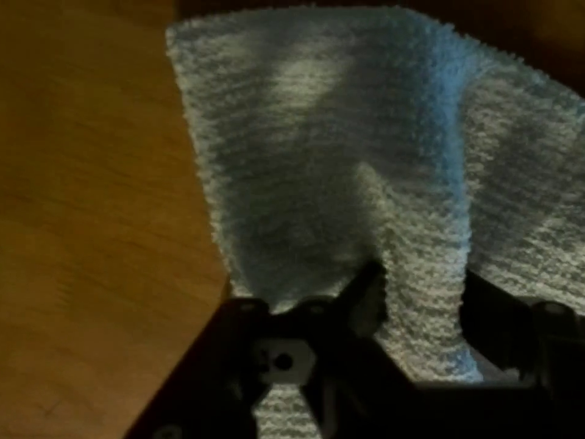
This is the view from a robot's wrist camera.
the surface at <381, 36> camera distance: 4.9 inches
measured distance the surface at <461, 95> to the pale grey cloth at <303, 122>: 1.9 inches
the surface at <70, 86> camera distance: 5.9 inches
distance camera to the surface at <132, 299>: 6.9 inches
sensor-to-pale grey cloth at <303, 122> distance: 5.5 inches
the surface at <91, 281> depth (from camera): 6.8 inches
